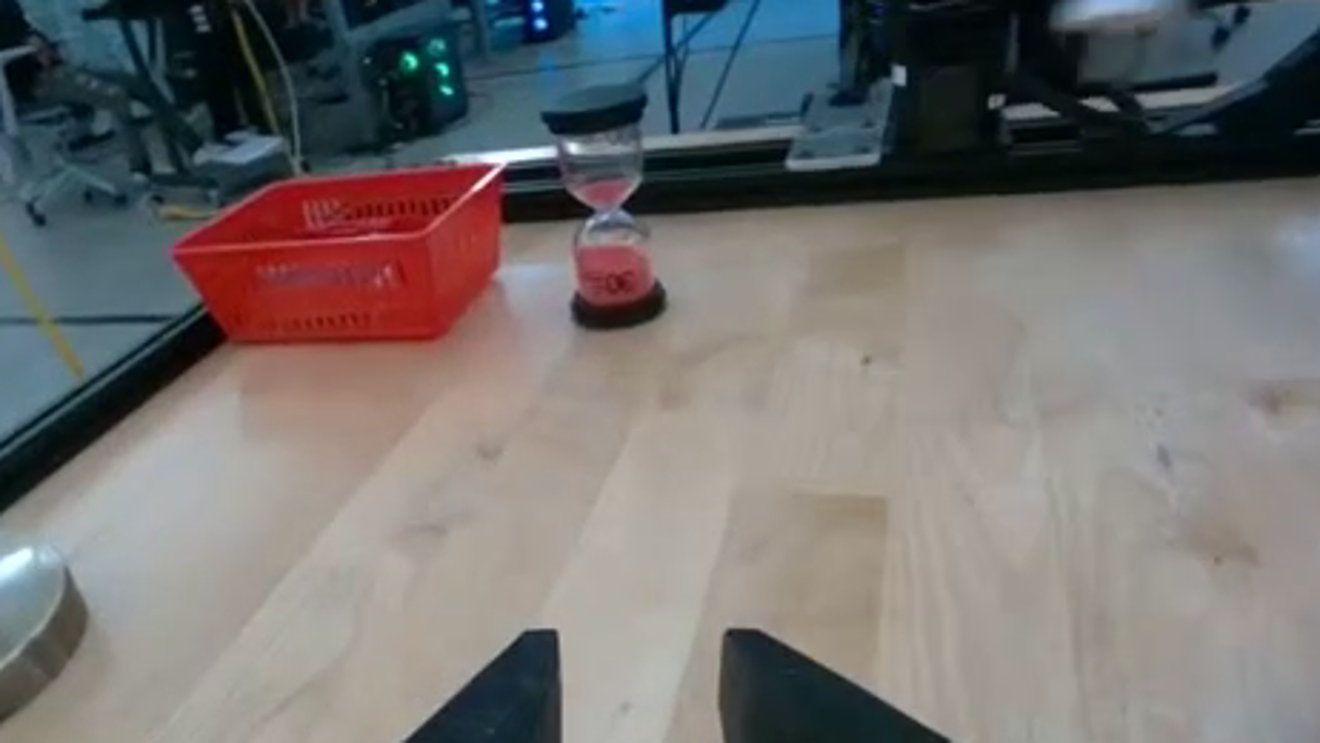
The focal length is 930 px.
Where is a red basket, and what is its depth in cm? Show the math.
Location: (347, 258)
Edges: (185, 270), (498, 247)
Size in the image = sqrt((498 - 185)^2 + (270 - 247)^2) = 314 px
True size ≈ 16.1 cm
Depth = focal length * true size / size in the image = 930 * 16.1 / 314 = 47.7 cm
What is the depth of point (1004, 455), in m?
0.298
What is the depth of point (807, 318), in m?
0.404
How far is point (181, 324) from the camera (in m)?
0.485
